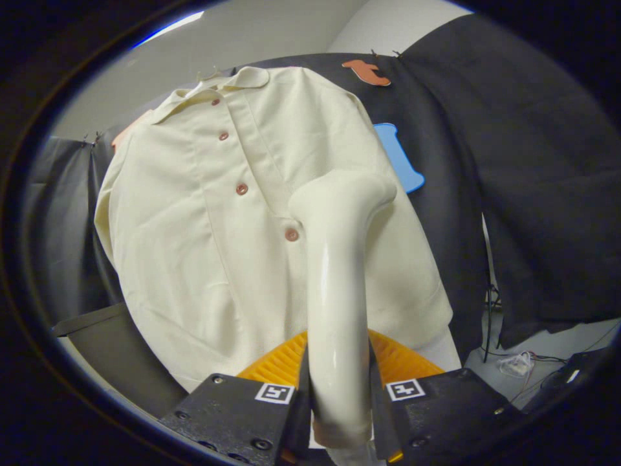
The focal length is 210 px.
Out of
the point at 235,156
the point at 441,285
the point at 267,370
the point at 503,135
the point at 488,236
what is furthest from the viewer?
the point at 488,236

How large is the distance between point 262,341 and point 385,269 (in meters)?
0.157

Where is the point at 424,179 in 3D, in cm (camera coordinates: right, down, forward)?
(36.7, -20.8, 60.7)

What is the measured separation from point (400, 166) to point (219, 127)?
53.3 cm

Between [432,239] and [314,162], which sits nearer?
[314,162]

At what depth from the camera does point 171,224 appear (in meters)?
0.216

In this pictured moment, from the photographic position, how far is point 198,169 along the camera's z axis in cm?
23.3

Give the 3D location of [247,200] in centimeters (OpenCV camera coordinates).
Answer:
(-7.2, -4.1, 22.9)

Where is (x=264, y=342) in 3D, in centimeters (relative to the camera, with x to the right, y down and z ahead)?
(-5.3, 12.9, 19.1)

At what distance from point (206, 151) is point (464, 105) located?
3.153 ft

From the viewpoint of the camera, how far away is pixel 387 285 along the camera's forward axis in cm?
20.0

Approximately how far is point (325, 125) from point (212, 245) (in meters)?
0.231

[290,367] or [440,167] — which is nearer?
[290,367]

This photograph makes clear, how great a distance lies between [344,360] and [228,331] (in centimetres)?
16.1

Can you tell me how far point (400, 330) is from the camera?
185 millimetres

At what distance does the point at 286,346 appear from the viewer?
4.45 inches

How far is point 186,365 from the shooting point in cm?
17.8

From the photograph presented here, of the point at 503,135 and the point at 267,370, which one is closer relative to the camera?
the point at 267,370

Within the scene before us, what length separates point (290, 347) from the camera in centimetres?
11.2

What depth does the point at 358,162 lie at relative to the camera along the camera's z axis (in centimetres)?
24.1

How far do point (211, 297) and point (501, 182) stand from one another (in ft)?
2.810

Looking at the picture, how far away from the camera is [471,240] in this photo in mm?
585

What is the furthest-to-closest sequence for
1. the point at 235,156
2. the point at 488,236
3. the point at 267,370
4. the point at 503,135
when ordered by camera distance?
the point at 488,236 > the point at 503,135 > the point at 235,156 > the point at 267,370
